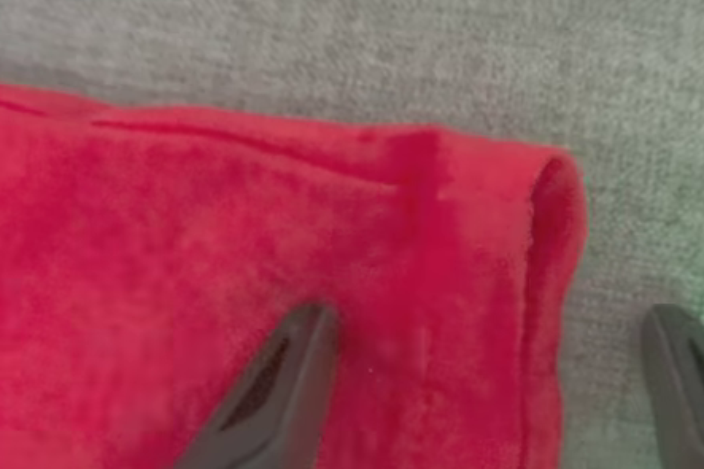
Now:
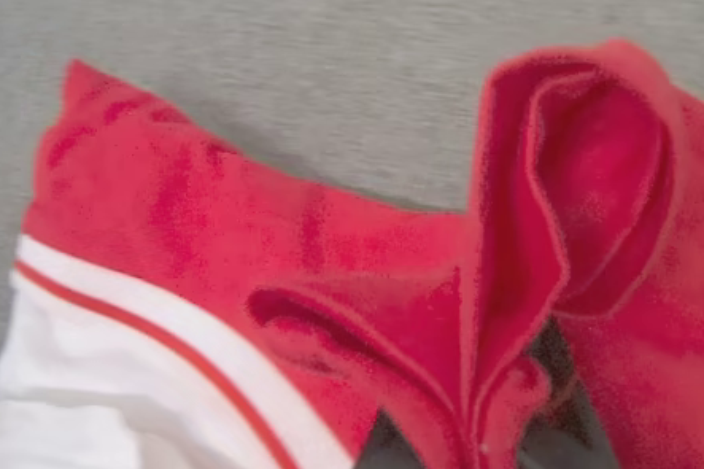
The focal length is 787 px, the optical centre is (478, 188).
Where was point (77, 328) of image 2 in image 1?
out of view
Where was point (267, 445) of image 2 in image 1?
out of view
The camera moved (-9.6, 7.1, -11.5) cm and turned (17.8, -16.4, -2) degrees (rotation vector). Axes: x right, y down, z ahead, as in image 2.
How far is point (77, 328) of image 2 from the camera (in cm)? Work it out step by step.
In image 1: out of view, so can't triangulate
Estimated depth ≈ 20.1 cm
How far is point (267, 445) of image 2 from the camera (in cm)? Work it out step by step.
In image 1: out of view, so can't triangulate
Estimated depth ≈ 18.1 cm
